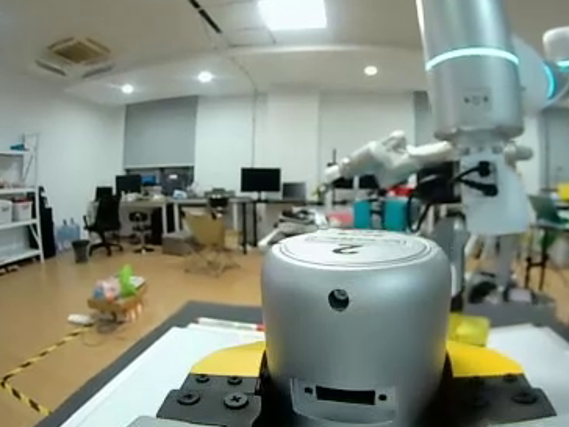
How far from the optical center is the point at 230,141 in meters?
5.104

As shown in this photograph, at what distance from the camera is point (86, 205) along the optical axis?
4.968 metres

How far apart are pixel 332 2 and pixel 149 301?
3124 mm

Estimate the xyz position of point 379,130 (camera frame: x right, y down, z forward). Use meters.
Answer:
(1.354, -1.218, 4.592)

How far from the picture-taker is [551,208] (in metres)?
1.702

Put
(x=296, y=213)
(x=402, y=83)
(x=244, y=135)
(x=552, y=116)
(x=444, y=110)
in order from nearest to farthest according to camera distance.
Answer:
1. (x=444, y=110)
2. (x=296, y=213)
3. (x=552, y=116)
4. (x=402, y=83)
5. (x=244, y=135)

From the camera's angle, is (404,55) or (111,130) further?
(111,130)

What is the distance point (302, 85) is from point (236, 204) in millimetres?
2017

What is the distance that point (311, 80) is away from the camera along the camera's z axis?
4.584 m

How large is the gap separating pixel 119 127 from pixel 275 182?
336.3 centimetres

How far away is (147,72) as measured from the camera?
13.458ft

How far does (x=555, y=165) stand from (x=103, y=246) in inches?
263.63

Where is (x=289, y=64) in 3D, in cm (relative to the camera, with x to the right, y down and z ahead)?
(0.2, -191.7, 402.0)

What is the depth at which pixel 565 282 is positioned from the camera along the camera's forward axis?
233.0 centimetres

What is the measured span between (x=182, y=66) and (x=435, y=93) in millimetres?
4438

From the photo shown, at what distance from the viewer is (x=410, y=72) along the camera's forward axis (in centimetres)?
396.2

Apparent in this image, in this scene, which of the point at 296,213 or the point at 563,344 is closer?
the point at 563,344

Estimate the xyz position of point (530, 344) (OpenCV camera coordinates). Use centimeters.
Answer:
(33.3, 19.5, 34.5)

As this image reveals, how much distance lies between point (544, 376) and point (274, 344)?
15.28 inches

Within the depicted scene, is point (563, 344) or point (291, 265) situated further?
point (563, 344)

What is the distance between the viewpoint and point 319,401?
0.071 meters

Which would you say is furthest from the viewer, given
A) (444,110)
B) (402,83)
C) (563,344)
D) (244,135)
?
(244,135)

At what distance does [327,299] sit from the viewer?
0.223 ft
